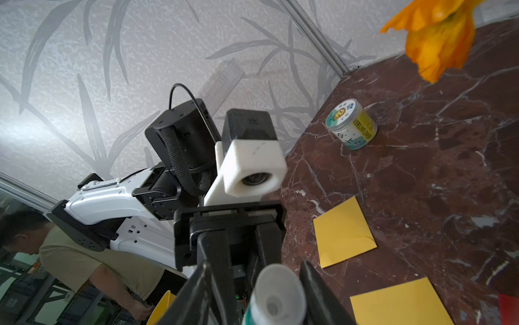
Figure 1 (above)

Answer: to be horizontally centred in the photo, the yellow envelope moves left.
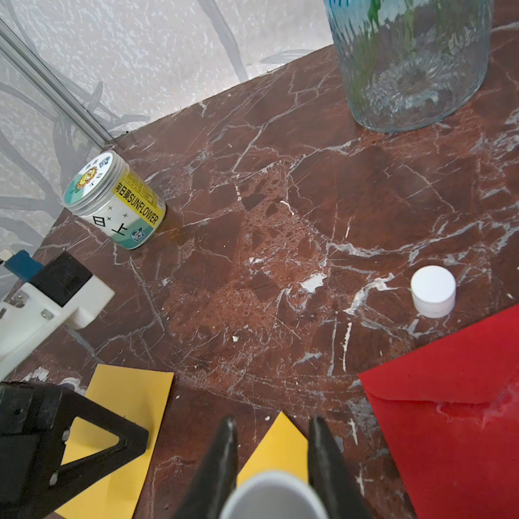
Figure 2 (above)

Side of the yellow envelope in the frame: left.
